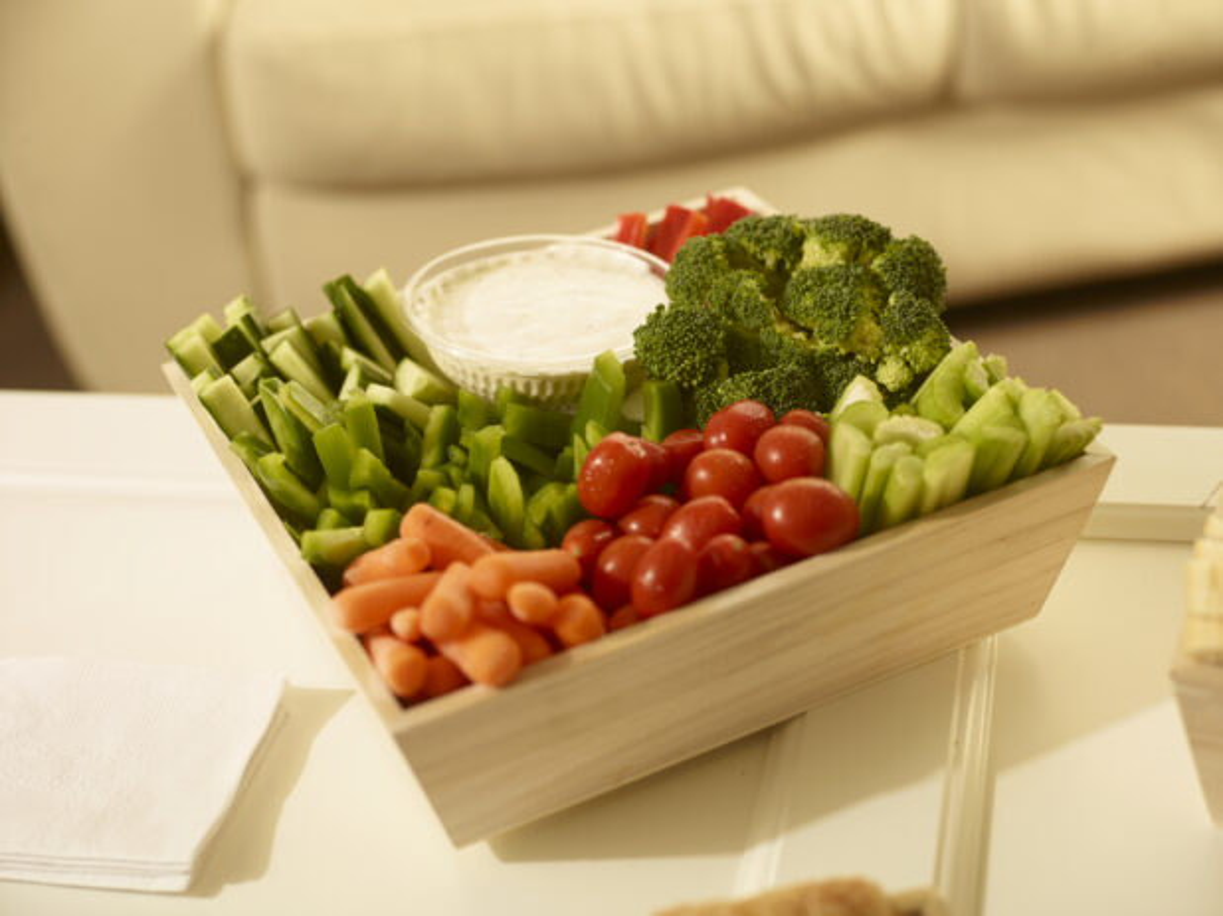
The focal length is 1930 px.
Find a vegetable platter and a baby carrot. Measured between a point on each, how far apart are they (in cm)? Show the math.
Vegetable platter: at (703, 641), depth ~ 76.8 cm
Baby carrot: at (525, 570), depth ~ 77.7 cm
Offset in the image plane ~ 7.6 cm
Depth offset = 77.7 - 76.8 = 0.9 cm
Straight-line distance = sqrt(offset in the image plane**2 + depth offset**2) = sqrt(7.6**2 + 0.9**2) = 7.7 cm
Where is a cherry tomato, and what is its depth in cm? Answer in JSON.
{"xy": [808, 517], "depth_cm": 77.9}
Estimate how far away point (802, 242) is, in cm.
98.5
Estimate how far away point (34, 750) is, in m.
0.84
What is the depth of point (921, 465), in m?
0.80
